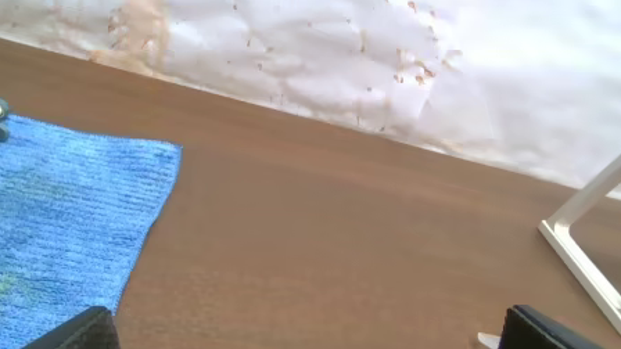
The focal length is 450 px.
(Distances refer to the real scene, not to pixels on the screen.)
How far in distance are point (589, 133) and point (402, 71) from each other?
1.048ft

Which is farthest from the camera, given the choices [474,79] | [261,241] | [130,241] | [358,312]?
[474,79]

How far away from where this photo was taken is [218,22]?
1.812 feet

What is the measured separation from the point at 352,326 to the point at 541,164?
1.681ft

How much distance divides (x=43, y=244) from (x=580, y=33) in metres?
0.671

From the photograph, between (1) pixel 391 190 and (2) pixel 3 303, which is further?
(1) pixel 391 190

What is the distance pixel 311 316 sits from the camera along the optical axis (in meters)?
0.327

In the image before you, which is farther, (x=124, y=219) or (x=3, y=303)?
(x=124, y=219)

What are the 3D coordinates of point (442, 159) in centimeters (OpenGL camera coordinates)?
(19.0, 2.1, -64.9)

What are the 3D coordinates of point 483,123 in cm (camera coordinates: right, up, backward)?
(25.1, 7.4, -65.9)

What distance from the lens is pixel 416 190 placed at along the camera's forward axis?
547 millimetres

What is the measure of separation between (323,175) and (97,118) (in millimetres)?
245

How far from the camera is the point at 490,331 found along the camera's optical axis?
37.5 cm

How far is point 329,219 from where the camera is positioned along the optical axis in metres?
0.437

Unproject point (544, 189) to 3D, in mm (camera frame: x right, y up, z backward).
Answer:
(353, -22, -686)

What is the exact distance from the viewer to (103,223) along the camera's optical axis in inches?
13.00

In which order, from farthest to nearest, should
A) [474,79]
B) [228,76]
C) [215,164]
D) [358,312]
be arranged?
[474,79] > [228,76] > [215,164] > [358,312]

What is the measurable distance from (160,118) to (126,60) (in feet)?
0.419

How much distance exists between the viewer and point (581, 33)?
2.003 feet

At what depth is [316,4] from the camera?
21.82 inches

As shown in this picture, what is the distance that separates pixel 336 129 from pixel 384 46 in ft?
0.416

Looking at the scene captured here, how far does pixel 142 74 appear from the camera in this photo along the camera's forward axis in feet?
1.878

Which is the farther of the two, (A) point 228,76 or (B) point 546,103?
(B) point 546,103
